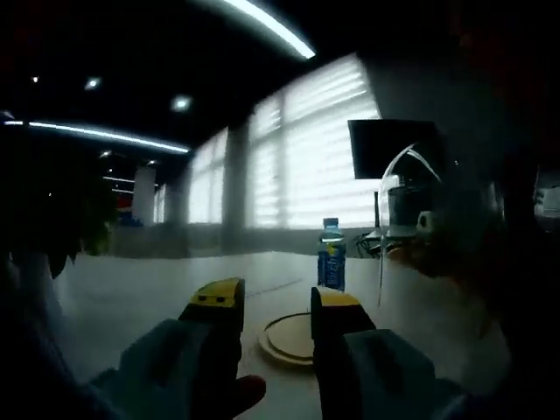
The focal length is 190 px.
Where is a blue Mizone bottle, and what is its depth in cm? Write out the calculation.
Pixel: (331, 255)
Opposite edges: (317, 254), (345, 254)
Apparent span = 345 - 317 = 28 px
True span ≈ 6.8 cm
Distance = focal length * true span / apparent span = 190 * 6.8 / 28 = 46.1 cm
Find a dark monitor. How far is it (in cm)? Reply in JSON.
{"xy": [385, 147], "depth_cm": 92.0}
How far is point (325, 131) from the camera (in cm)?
171.4
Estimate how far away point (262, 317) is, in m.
0.320
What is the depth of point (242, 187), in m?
2.511
